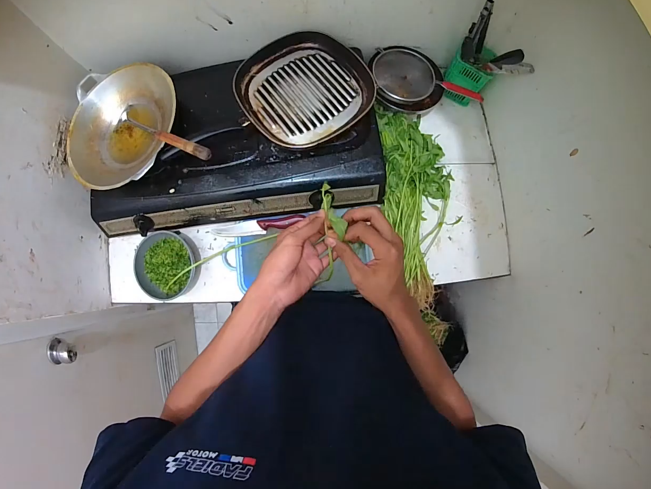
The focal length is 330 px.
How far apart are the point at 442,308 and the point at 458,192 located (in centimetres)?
55.0

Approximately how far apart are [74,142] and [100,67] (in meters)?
0.244

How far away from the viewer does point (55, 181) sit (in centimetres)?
54.3

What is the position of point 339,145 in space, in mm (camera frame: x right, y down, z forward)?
(31, -208, 667)

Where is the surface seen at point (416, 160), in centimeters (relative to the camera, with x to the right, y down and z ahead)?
(22.1, -20.1, 74.7)

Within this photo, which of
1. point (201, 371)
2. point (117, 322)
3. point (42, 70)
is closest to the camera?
point (201, 371)

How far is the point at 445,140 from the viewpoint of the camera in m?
0.812

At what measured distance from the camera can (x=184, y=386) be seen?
1.280ft

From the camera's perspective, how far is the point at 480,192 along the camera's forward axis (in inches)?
31.59

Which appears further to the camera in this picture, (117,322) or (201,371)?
(117,322)

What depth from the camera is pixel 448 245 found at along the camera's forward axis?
30.76 inches

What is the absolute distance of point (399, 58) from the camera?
745 mm

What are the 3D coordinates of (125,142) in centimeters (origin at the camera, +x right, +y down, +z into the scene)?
(-47.0, -23.9, 63.7)

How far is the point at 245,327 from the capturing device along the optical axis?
40.6 cm

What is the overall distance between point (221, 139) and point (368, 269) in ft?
1.481

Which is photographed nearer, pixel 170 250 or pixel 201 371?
pixel 201 371

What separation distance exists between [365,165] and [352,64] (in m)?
0.231

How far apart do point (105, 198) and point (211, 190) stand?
0.279m

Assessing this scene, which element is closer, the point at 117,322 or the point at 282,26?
the point at 282,26

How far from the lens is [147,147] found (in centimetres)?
63.3

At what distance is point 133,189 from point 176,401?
19.38 inches

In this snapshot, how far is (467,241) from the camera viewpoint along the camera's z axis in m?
0.784

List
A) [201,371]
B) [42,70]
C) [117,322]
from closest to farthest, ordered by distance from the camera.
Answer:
[201,371]
[42,70]
[117,322]
